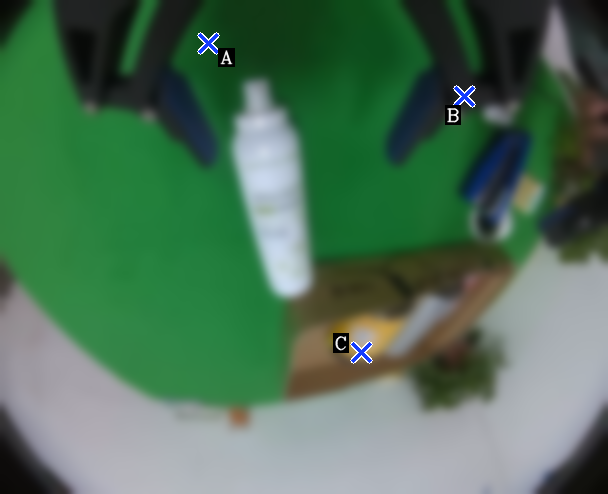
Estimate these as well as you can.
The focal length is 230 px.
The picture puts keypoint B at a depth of 0.05 m.
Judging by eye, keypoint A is 0.11 m from the camera.
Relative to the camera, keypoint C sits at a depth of 0.28 m.
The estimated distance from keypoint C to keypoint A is 0.36 m.
